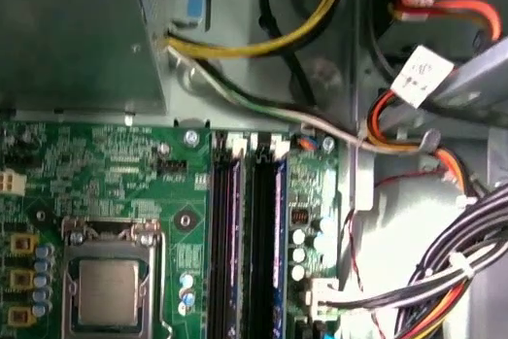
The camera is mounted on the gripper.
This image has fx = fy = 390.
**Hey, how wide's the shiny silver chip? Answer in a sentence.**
To grasp the shiny silver chip, the gripper must open about 0.030 metres.

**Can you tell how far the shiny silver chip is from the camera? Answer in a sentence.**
Measured from the camera, the shiny silver chip is 0.194 metres away.

